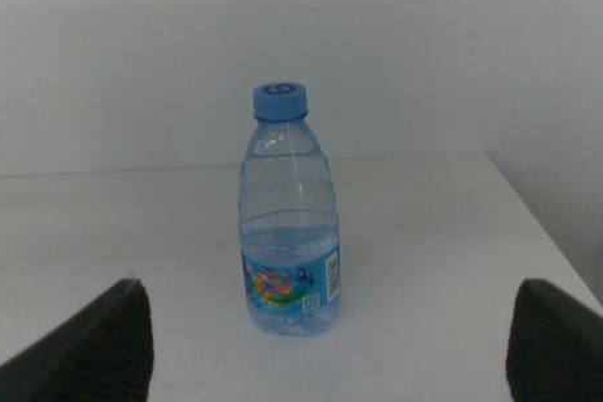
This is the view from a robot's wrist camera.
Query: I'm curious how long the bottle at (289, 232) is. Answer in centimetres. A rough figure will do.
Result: Approximately 17 cm.
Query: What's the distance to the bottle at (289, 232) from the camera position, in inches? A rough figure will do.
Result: 14 in or so.
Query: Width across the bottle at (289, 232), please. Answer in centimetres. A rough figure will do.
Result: I'd put it at 6 cm.
